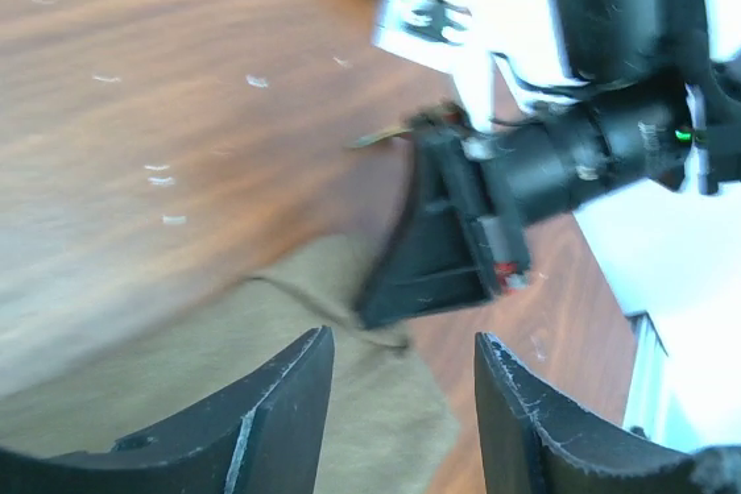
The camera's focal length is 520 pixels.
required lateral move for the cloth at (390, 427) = Left
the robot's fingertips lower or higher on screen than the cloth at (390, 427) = Higher
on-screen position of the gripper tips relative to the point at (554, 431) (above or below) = Above
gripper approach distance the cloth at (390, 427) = 1.9 in
